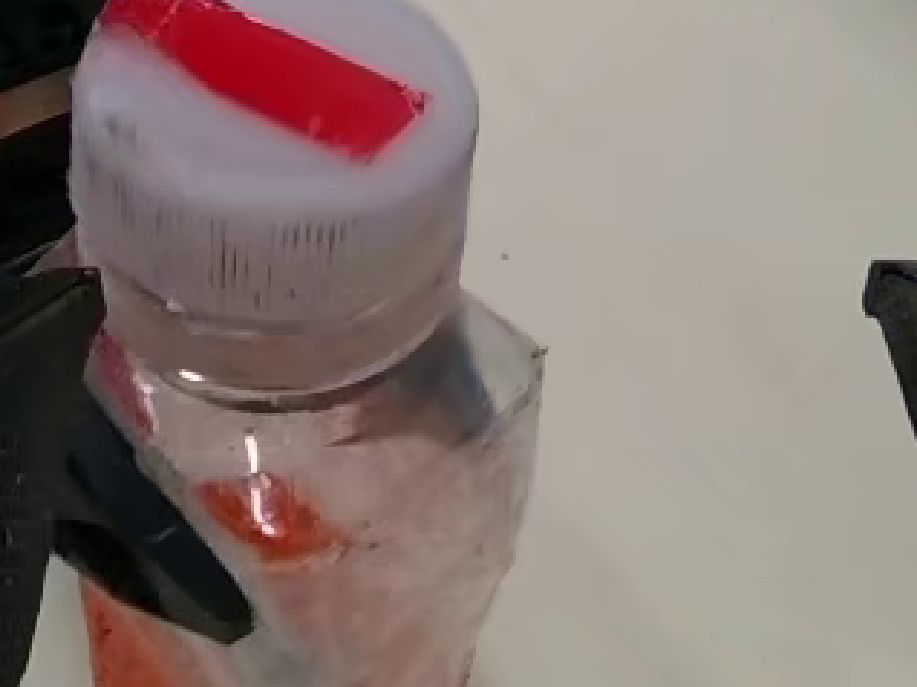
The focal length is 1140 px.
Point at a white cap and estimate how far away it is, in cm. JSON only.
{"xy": [269, 261], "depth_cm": 10.5}
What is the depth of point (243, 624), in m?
0.129
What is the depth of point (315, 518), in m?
0.124
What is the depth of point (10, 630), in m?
0.078
